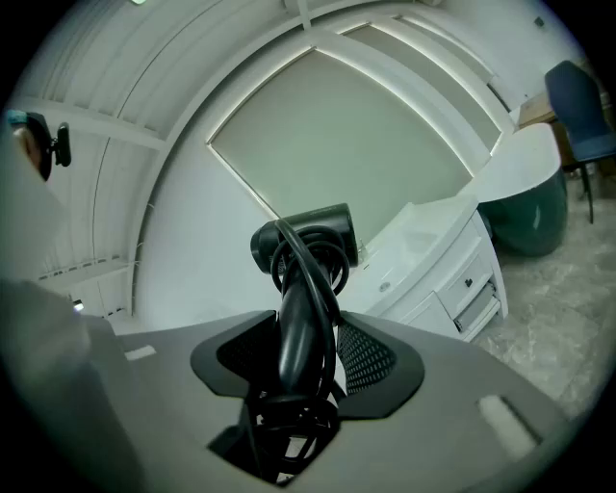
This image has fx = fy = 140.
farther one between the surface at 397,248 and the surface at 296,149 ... the surface at 296,149
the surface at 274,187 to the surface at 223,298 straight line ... 1.05 m
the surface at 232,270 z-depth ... 1.08 m
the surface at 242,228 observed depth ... 1.02 m
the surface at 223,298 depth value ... 1.13 m
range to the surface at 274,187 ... 1.10 m
